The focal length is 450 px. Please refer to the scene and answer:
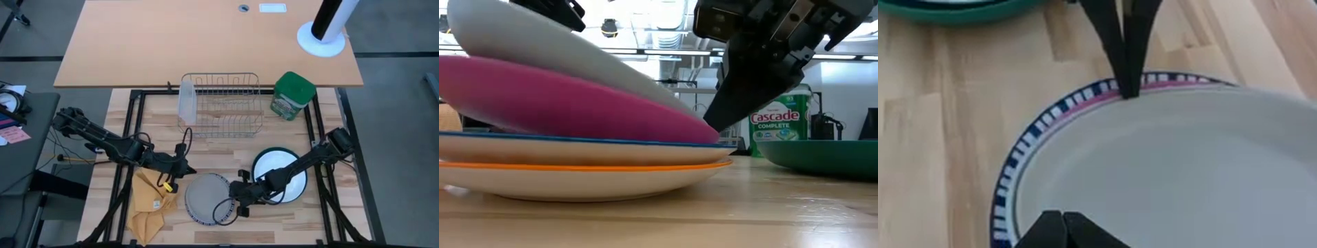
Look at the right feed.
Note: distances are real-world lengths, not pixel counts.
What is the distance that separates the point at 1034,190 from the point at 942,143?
0.091 m

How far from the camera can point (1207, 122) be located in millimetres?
305

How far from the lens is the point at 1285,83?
369 mm

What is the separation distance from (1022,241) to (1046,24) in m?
0.322

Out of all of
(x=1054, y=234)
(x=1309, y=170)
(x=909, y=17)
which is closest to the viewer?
(x=1054, y=234)

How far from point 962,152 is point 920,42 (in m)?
0.116

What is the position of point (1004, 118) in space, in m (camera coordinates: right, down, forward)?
(-0.069, -0.004, 0.330)

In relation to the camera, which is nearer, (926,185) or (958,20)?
(926,185)

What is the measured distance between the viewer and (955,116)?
32.7 centimetres

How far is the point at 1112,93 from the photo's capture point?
0.304 meters

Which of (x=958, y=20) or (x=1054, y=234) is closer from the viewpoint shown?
(x=1054, y=234)

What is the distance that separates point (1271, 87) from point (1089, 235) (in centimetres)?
31.0

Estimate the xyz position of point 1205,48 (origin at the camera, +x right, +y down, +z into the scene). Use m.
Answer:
(0.083, -0.059, 0.384)

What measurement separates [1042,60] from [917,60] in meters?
0.102

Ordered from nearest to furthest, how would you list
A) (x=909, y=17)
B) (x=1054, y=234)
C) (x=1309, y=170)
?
(x=1054, y=234) → (x=1309, y=170) → (x=909, y=17)

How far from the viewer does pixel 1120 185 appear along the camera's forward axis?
287mm

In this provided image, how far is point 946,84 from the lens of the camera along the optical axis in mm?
343

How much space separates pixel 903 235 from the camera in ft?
0.893

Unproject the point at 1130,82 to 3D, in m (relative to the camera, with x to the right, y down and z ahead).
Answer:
(0.019, -0.026, 0.292)

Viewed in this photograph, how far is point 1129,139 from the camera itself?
30.3 centimetres

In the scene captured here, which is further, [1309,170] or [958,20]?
[958,20]

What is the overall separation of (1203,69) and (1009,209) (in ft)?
0.650

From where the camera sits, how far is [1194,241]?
0.269 metres
